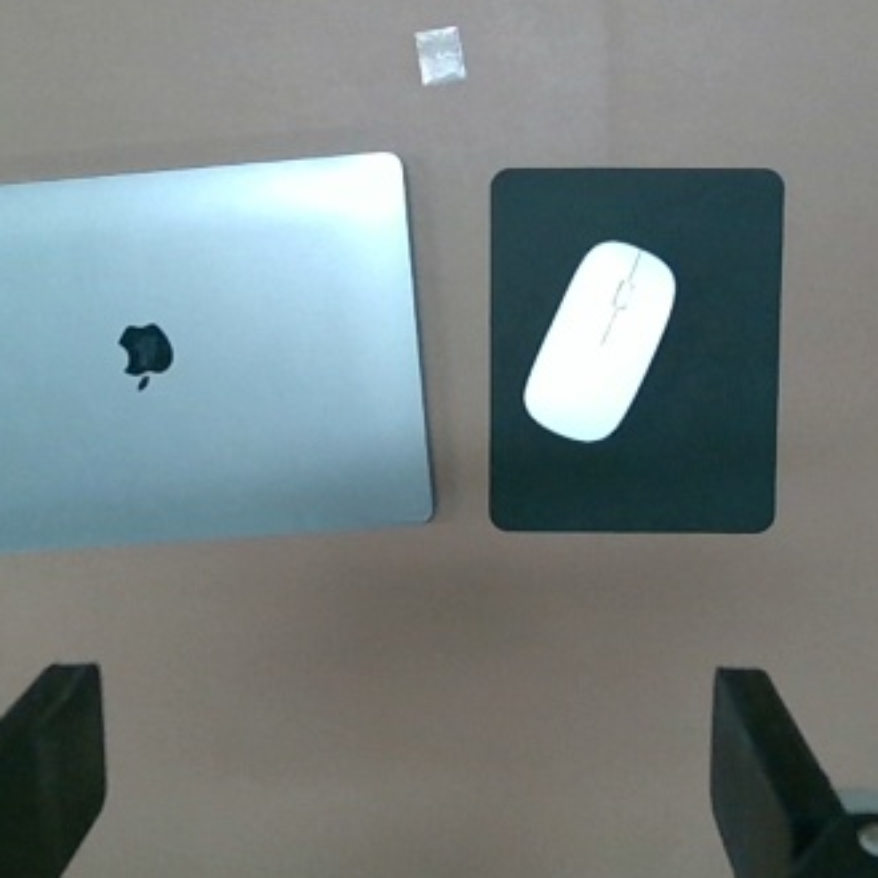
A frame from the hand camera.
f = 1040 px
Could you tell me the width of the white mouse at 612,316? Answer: It's about 6.0 centimeters across.
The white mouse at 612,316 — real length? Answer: Best guess, 11.3 centimeters.
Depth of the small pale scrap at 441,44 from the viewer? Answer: The camera is 57.1 centimeters from the small pale scrap at 441,44.
